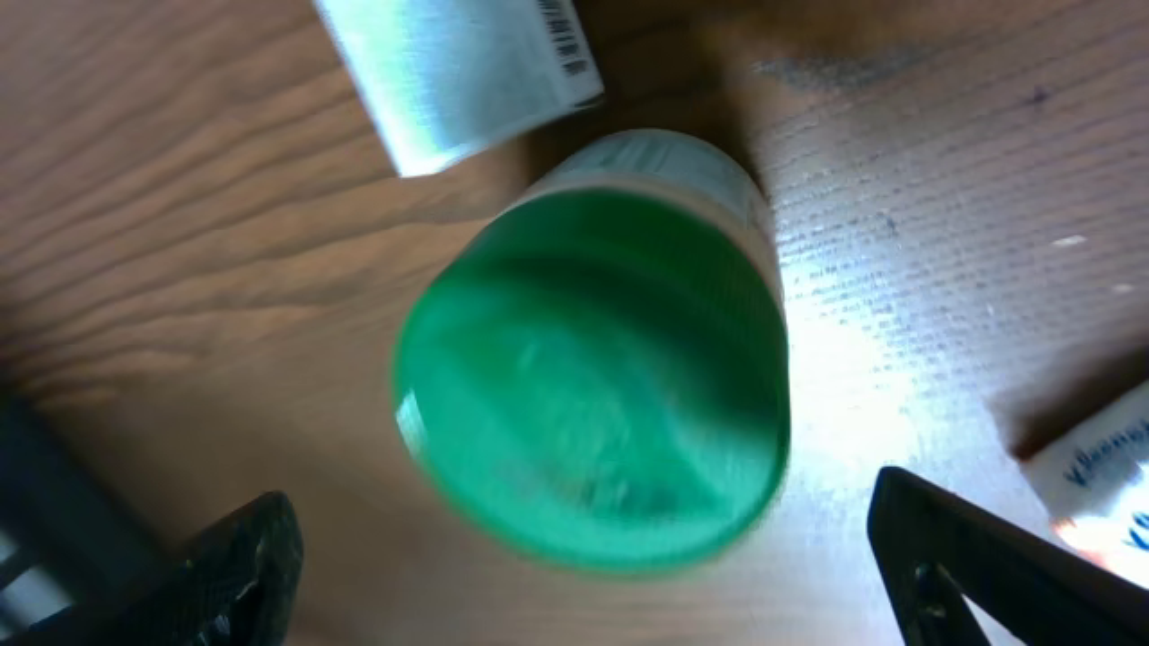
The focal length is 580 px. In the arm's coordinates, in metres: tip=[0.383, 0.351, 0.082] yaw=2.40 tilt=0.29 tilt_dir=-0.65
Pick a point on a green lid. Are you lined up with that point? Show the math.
Green lid: pixel (593, 375)
Spot straight below the gripper: (579, 505)
Error right in the picture ≈ 0.002 m
Error up in the picture ≈ 0.028 m
Picture right, in the arm's axes = (cos(yaw), sin(yaw)) = (cos(2.40), sin(2.40)) = (-0.737, 0.675)
Picture up, in the arm's axes = (-sin(yaw), cos(yaw)) = (-0.675, -0.737)
Move = error right × picture right + error up × picture up = 0.002 × (-0.737, 0.675) + 0.028 × (-0.675, -0.737) = (-0.020, -0.019) m
Target = tip + move = (0.383, 0.351) + (-0.020, -0.019) = (0.363, 0.332) m
Distance to move = √((-0.020)² + (-0.019)²) = 0.028 m
Lined up (within 0.02 m)? 0.028 ≥ 0.02, so no
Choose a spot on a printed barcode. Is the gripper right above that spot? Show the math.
Printed barcode: pixel (566, 34)
Spot straight below the gripper: (579, 505)
Error right in the picture ≈ -0.022 m
Error up in the picture ≈ 0.073 m
Picture right, in the arm's axes = (cos(yaw), sin(yaw)) = (cos(2.40), sin(2.40)) = (-0.737, 0.675)
Picture up, in the arm's axes = (-sin(yaw), cos(yaw)) = (-0.675, -0.737)
Move = error right × picture right + error up × picture up = -0.022 × (-0.737, 0.675) + 0.073 × (-0.675, -0.737) = (-0.033, -0.069) m
Target = tip + move = (0.383, 0.351) + (-0.033, -0.069) = (0.350, 0.282) m
Distance to move = √((-0.033)² + (-0.069)²) = 0.076 m
Lined up (within 0.02 m)? 0.076 ≥ 0.02, so no
